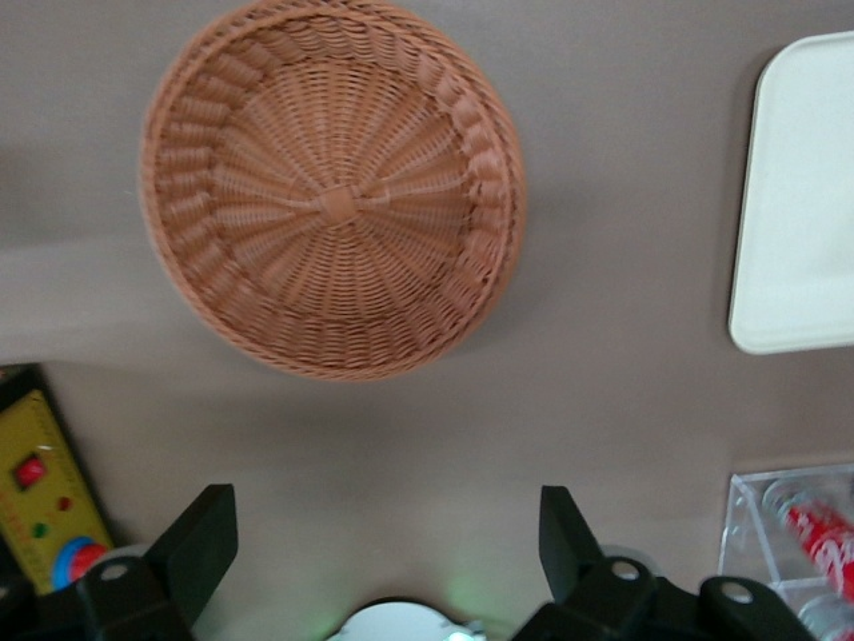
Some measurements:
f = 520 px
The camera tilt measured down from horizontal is 68 degrees.
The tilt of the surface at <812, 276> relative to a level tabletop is 1 degree.
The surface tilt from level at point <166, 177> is 58 degrees.
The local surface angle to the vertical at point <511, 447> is 90 degrees.
